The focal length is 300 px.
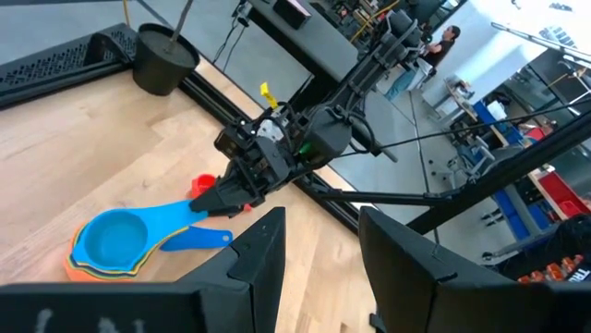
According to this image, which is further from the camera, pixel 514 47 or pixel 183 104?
pixel 514 47

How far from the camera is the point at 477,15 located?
4637mm

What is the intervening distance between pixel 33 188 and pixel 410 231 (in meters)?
0.469

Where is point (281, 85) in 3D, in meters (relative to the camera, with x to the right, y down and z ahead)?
(-0.173, -0.867, 3.102)

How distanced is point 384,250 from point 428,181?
4.510 m

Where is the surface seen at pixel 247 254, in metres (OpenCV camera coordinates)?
(-0.012, 0.020, 0.069)

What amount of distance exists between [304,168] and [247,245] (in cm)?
35.4

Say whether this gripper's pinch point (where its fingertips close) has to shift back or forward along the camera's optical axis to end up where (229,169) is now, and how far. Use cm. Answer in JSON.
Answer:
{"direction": "forward", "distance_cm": 25.9}

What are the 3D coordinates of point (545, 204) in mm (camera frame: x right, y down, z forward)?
(2883, 413, 3447)

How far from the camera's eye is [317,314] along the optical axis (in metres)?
0.543

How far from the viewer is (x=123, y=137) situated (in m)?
0.505

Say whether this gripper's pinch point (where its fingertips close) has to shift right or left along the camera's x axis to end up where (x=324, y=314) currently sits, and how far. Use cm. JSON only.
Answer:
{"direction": "right", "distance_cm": 3.9}

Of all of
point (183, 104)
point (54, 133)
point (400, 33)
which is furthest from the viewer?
point (183, 104)

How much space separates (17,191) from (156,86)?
309 mm

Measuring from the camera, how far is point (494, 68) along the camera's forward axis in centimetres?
485.2

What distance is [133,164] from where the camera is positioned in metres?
0.486

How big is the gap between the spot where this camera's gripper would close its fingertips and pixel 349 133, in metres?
0.314

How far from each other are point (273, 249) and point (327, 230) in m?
0.652

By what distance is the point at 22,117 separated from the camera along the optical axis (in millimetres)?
417

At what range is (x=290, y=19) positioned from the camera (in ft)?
3.319

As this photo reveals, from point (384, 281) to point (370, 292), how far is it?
656 millimetres

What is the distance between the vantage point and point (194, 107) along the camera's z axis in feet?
2.206

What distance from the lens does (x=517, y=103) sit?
15.723ft

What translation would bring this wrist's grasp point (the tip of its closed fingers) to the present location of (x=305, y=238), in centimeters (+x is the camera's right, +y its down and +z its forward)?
(0.6, 12.9, 53.7)

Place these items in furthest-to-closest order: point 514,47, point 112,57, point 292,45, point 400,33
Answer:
point 514,47
point 292,45
point 112,57
point 400,33

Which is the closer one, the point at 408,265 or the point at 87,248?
the point at 408,265

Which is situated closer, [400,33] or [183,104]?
[400,33]
